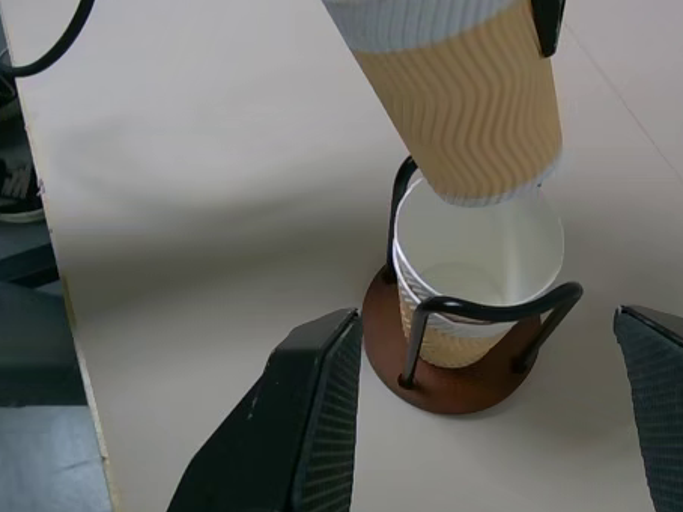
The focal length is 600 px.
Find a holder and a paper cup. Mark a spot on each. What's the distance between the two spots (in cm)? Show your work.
Holder: pixel (437, 389), depth ~ 31.6 cm
Paper cup: pixel (429, 9), depth ~ 15.2 cm
Difference across the image ~ 13.1 cm
Depth difference = 31.6 - 15.2 = 16.4 cm
Total distance = sqrt(difference across the image**2 + depth difference**2) = sqrt(13.1**2 + 16.4**2) = 21.0 cm
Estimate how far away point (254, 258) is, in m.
0.358
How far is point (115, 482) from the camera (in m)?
0.308
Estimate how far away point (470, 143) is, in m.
0.188
